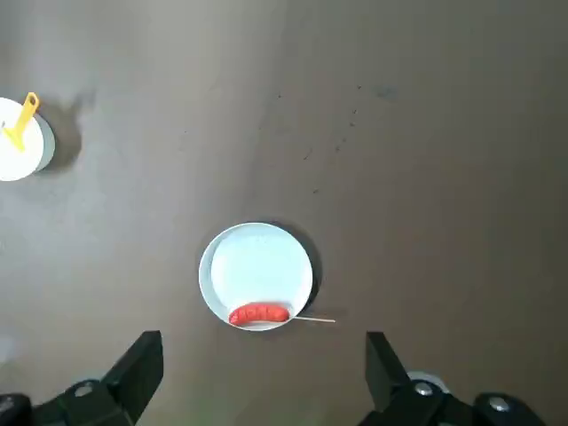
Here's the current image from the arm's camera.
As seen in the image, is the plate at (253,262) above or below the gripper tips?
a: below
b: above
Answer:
b
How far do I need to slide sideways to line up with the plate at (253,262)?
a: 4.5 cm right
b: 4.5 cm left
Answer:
b
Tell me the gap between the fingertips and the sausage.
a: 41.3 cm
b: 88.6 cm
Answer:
a
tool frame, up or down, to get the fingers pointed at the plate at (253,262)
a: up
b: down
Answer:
b
